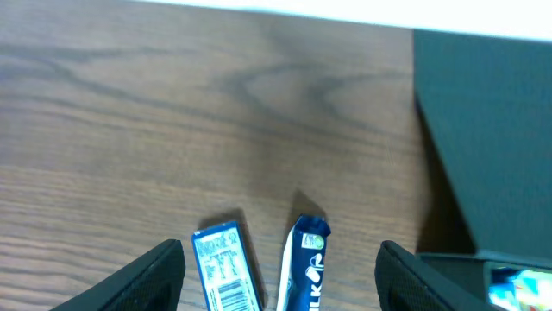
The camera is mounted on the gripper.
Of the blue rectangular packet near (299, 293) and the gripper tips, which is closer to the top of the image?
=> The gripper tips.
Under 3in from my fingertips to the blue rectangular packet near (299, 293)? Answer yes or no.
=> No.
